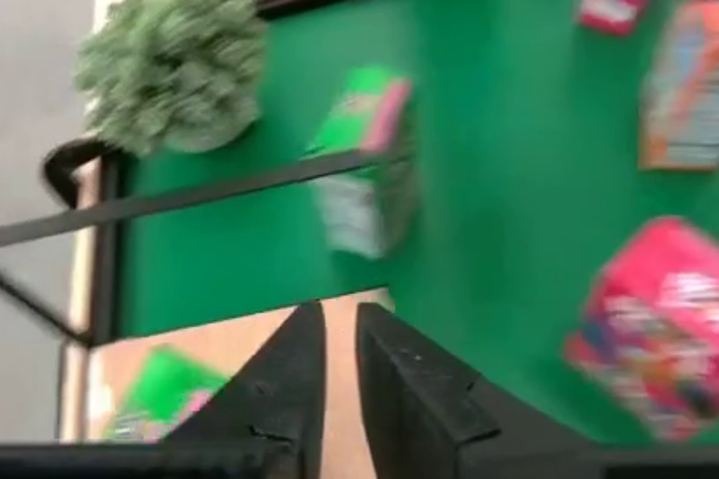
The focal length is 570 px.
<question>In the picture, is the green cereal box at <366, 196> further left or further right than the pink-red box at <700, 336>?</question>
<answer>left</answer>
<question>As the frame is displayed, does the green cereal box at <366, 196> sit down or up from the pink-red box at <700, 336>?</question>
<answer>up</answer>
